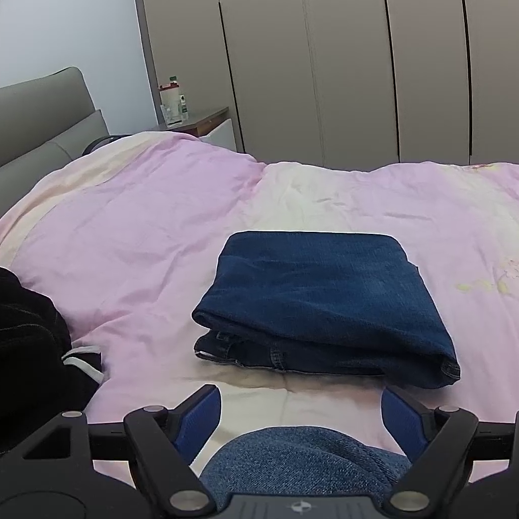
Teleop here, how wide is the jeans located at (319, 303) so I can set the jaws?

27.0 centimetres

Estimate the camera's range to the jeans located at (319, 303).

41.0 centimetres

